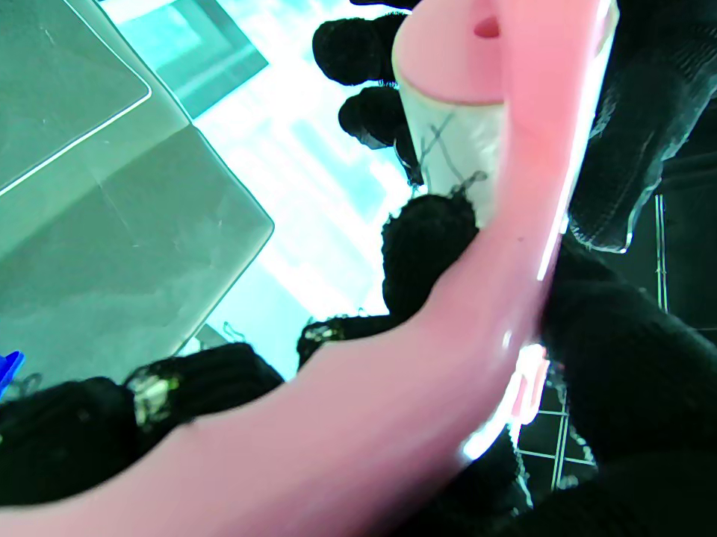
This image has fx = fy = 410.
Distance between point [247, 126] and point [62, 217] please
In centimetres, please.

Somewhere around 25.1 cm.

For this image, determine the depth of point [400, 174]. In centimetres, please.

Looks like 76.6 cm.

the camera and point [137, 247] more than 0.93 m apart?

No

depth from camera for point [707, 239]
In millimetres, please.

Close to 2641 mm.

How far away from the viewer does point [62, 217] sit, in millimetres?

Depth: 408 mm.

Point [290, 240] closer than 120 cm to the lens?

Yes

